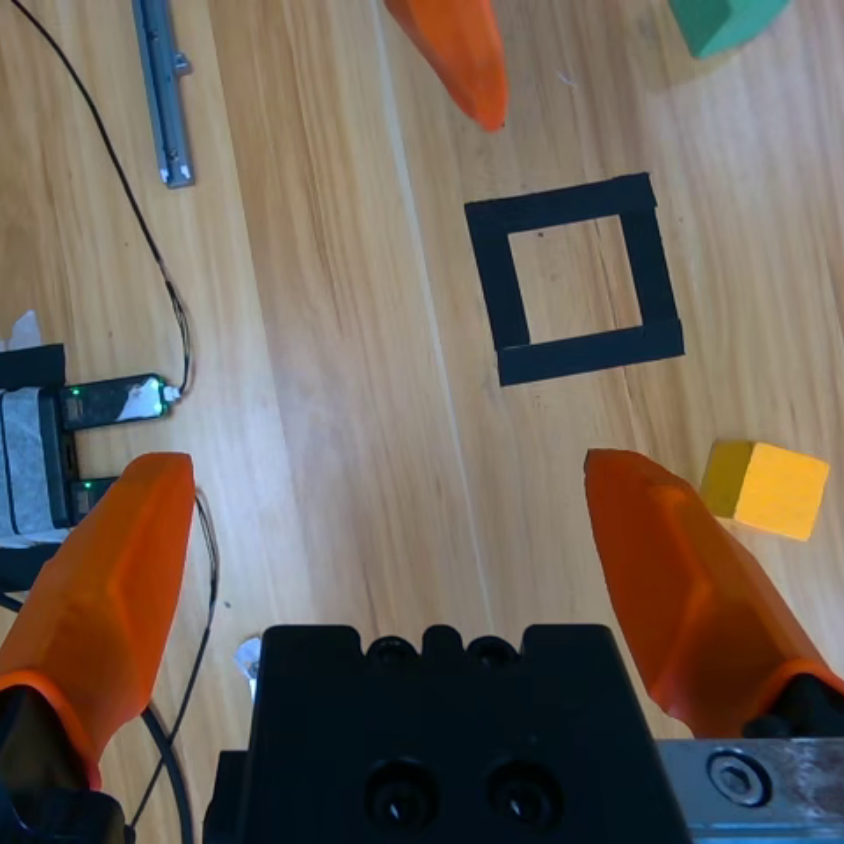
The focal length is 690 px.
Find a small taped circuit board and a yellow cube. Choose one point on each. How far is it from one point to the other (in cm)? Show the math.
Small taped circuit board: at (67, 414), depth ≈ 36.0 cm
Yellow cube: at (763, 487), depth ≈ 33.1 cm
Gap in the image plane ≈ 35.1 cm
Depth gap = 36.0 - 33.1 = 2.9 cm
Total distance = √(gap in the image plane² + depth gap²) = √(35.1² + 2.9²) = 35.2 cm
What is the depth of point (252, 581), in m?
0.367
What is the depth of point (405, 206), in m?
0.374
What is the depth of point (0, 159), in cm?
37.4
